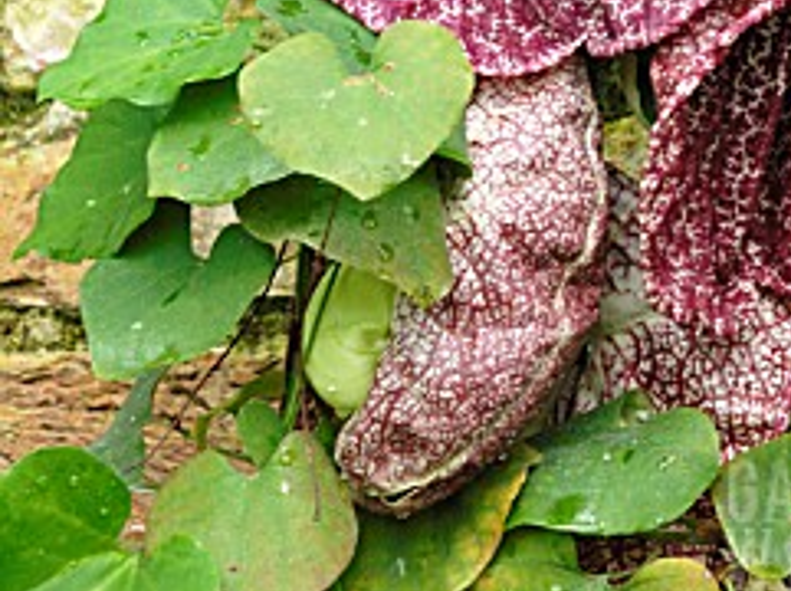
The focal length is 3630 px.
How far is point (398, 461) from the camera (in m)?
1.06
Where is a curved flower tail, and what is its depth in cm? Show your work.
Location: (493, 297)
Edge pixels: (402, 513), (582, 64)
Apparent size = √((582 − 402)² + (513 − 64)²) = 484 px
Physical size ≈ 14.1 cm
Depth = focal length × physical size ÷ apparent size = 3630 × 14.1 ÷ 484 = 105.8 cm
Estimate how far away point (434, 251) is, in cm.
103.3
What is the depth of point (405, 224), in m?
1.03
